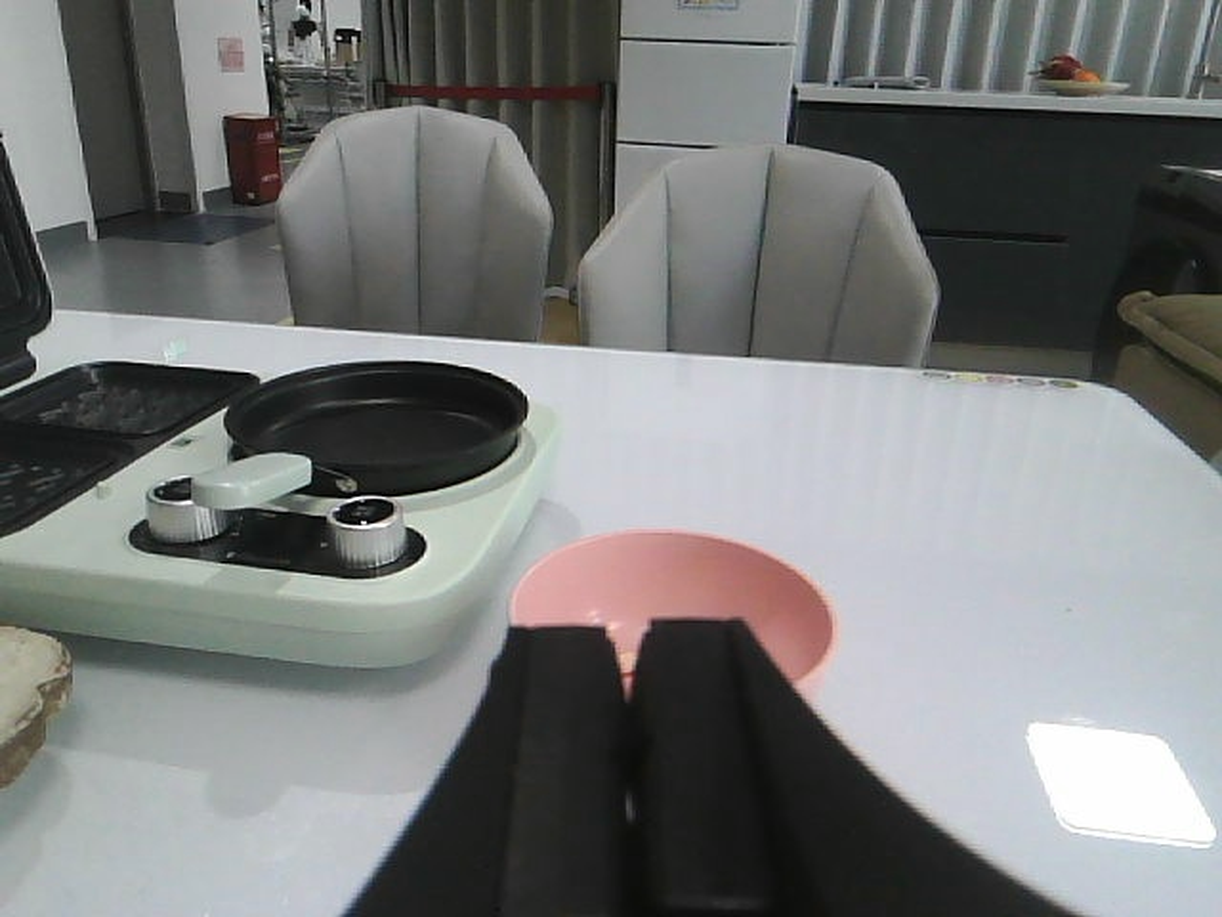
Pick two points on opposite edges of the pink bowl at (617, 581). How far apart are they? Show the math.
Physical size ≈ 13.1 cm
Edges: (512, 601), (829, 608)
Size in the image = √((829 − 512)² + (608 − 601)²) = 317 px
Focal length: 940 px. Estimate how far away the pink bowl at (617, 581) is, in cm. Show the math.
Depth = focal length × physical size ÷ size in the image = 940 × 13.1 ÷ 317 = 38.8 cm
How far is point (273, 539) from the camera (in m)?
0.42
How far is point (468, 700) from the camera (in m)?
0.42
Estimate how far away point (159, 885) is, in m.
0.32
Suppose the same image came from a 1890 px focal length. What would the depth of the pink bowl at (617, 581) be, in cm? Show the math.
Depth = focal length × physical size ÷ size in the image = 1890 × 13.1 ÷ 317 = 78.1 cm
